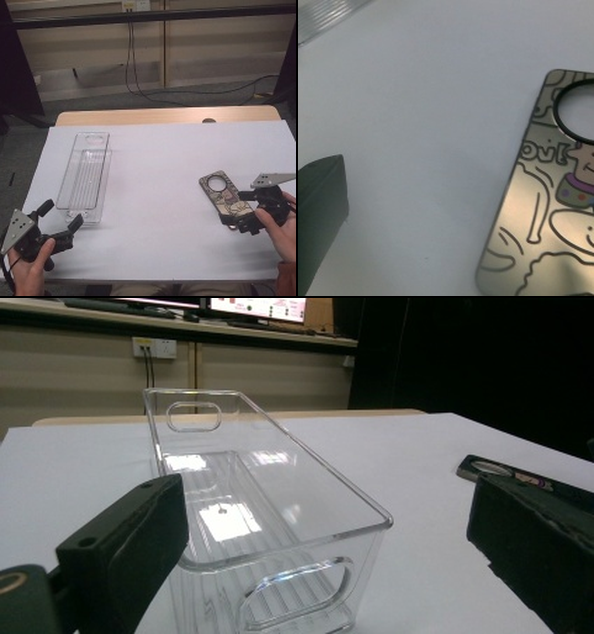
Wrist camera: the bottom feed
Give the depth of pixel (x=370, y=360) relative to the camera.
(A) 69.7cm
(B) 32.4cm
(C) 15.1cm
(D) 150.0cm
D
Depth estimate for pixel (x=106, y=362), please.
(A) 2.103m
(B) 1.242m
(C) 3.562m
B
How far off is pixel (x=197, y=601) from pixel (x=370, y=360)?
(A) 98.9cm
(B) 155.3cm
B
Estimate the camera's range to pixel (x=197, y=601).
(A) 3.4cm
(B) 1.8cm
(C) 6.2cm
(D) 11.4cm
D
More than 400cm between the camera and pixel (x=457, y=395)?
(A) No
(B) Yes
A
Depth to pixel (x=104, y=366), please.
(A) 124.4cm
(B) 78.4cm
A
